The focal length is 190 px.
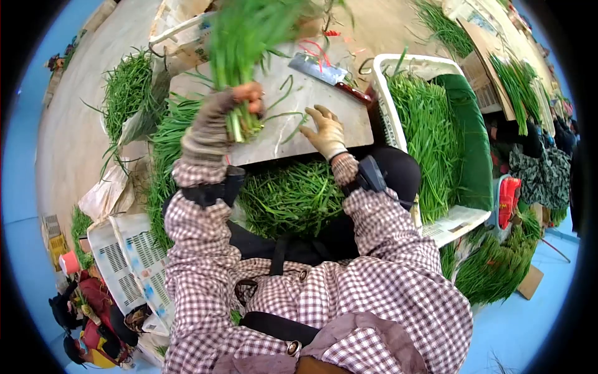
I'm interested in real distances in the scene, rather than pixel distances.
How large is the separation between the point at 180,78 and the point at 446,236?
3.902ft

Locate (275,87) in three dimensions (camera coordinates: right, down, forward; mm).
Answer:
(-56, -320, 538)

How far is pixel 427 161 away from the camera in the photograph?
61.2 centimetres

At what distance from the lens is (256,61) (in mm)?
202

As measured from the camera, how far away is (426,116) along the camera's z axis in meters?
0.569

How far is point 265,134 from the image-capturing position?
54.9 cm

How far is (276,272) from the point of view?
1.259 ft

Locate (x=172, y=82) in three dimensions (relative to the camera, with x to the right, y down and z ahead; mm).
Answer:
(-476, -418, 551)

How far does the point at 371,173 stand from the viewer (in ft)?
1.108

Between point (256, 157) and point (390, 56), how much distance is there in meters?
0.568

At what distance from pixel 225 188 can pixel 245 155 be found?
280mm

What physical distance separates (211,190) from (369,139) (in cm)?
46.9

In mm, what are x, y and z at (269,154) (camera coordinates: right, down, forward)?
(-71, -102, 555)

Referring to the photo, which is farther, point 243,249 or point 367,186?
point 243,249

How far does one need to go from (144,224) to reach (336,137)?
121.6 centimetres

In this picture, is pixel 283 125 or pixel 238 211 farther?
pixel 238 211

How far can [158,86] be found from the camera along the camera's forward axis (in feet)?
2.141

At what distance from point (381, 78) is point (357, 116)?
0.500 feet

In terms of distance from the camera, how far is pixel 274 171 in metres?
0.677

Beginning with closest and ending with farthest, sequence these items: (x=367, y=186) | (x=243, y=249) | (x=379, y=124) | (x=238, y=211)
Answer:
(x=367, y=186) → (x=243, y=249) → (x=379, y=124) → (x=238, y=211)

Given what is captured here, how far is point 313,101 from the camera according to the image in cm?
53.7

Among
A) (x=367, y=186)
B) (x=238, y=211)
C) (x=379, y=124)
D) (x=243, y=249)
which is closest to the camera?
(x=367, y=186)
